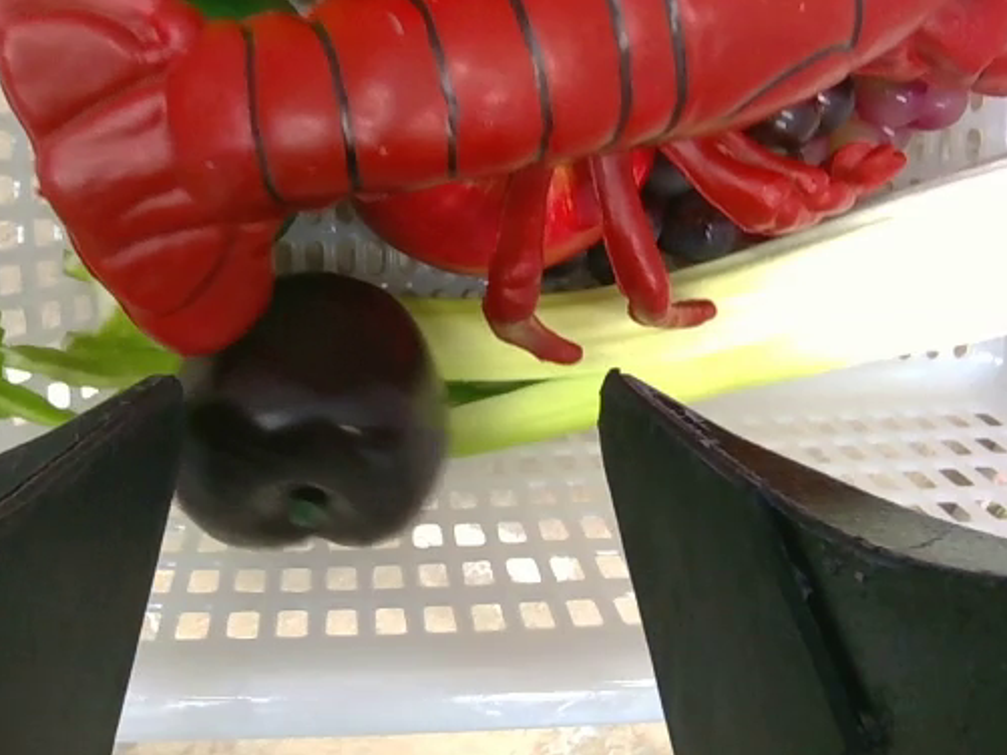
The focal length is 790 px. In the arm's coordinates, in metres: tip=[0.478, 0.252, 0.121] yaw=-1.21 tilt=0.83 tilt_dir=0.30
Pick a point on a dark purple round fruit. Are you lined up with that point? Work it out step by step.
Dark purple round fruit: at (320, 412)
Spot straight below the gripper: (385, 378)
Error right in the image ≈ -0.014 m
Error up in the image ≈ -0.005 m
Image right, in the arm's axes = (cos(yaw), sin(yaw)) = (cos(-1.21), sin(-1.21)) = (0.353, -0.936)
Image up, in the arm's axes = (-sin(yaw), cos(yaw)) = (0.936, 0.353)
Move = error right × image right + error up × image up = -0.014 × (0.353, -0.936) + (-0.005) × (0.936, 0.353) = (-0.010, 0.011) m
Target = tip + move = (0.478, 0.252) + (-0.010, 0.011) = (0.468, 0.263) m
Length of the move = √((-0.010)² + 0.011²) = 0.015 m
Lined up (within 0.02 m)? 0.015 < 0.02, so yes
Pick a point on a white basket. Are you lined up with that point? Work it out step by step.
White basket: at (493, 617)
Spot straight below the gripper: (385, 378)
Error right in the image ≈ 0.022 m
Error up in the image ≈ -0.051 m
Image right, in the arm's axes = (cos(yaw), sin(yaw)) = (cos(-1.21), sin(-1.21)) = (0.353, -0.936)
Image up, in the arm's axes = (-sin(yaw), cos(yaw)) = (0.936, 0.353)
Move = error right × image right + error up × image up = 0.022 × (0.353, -0.936) + (-0.051) × (0.936, 0.353) = (-0.040, -0.039) m
Target = tip + move = (0.478, 0.252) + (-0.040, -0.039) = (0.438, 0.213) m
Length of the move = √((-0.040)² + (-0.039)²) = 0.056 m
Lined up (within 0.02 m)? 0.056 ≥ 0.02, so no
